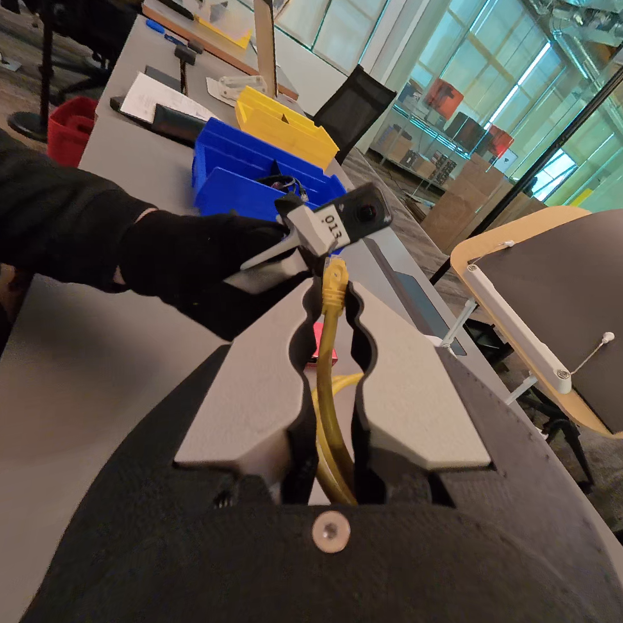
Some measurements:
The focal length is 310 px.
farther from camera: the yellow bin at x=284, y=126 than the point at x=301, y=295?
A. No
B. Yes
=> B
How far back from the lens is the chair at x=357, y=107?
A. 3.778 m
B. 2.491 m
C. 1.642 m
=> C
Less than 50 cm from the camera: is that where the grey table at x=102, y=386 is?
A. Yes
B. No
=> A
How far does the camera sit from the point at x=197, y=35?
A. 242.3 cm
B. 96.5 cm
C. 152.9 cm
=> C
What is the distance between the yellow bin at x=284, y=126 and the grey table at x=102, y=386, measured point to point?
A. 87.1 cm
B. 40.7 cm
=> A
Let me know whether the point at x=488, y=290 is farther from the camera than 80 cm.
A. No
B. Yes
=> A
